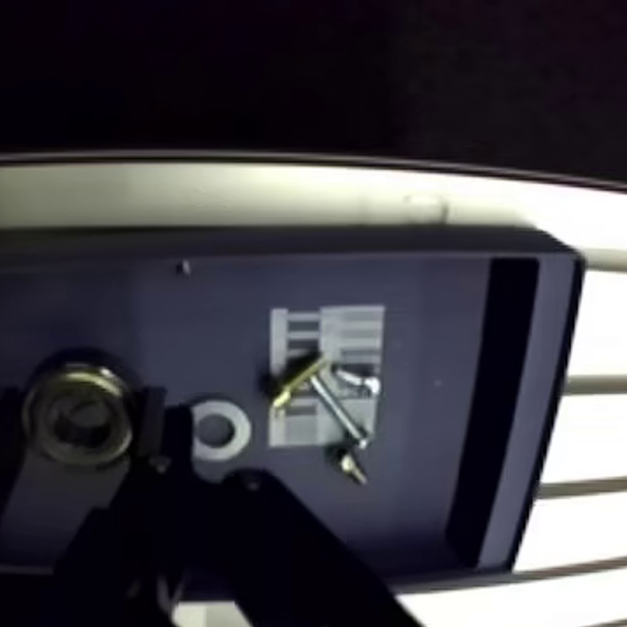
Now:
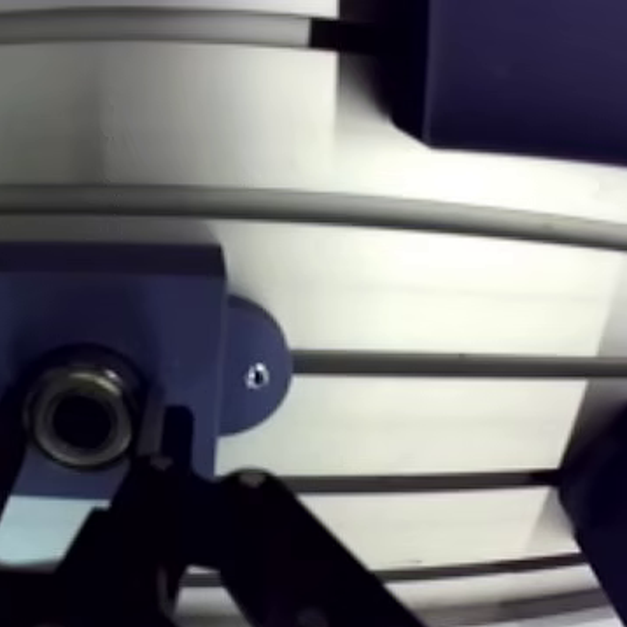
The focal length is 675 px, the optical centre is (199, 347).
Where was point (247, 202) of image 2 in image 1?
out of view
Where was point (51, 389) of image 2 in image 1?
moved
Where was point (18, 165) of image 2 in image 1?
out of view
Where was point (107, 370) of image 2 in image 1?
moved
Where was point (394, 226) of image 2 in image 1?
hidden
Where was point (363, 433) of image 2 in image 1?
out of view
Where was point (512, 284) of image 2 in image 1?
hidden
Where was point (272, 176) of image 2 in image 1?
out of view
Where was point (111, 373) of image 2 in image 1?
moved
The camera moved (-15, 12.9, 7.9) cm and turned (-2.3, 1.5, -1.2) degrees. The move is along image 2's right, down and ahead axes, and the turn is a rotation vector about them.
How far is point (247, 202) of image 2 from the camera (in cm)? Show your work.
Same point in image 1: out of view, so can't triangulate
Depth by eye ≈ 19.2 cm
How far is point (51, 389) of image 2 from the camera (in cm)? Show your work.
Same point in image 1: it moved, so can't triangulate
Depth by eye ≈ 17.1 cm
